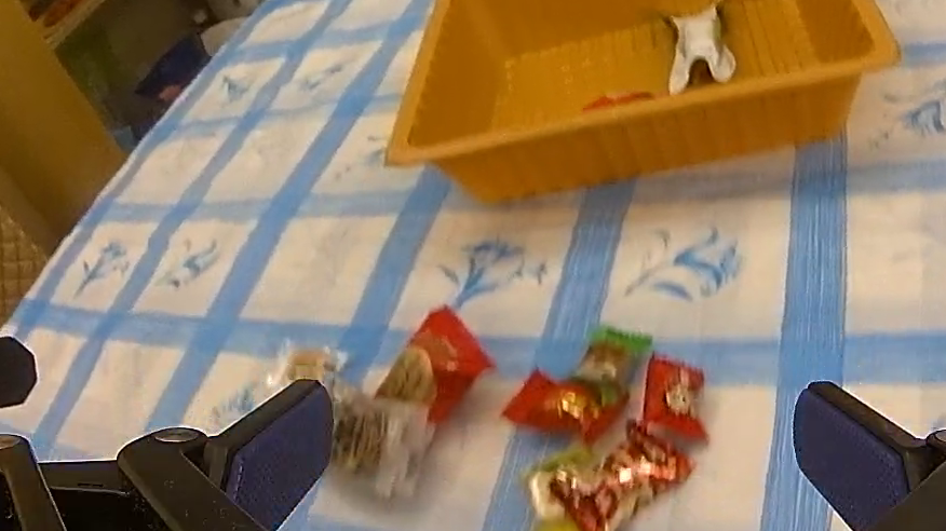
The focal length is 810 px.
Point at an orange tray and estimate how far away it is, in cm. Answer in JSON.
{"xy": [532, 38], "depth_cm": 58.3}
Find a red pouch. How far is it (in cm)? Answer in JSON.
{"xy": [671, 384], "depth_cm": 33.2}
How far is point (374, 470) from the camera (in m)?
0.339
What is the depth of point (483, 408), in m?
0.374
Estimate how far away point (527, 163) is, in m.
0.442
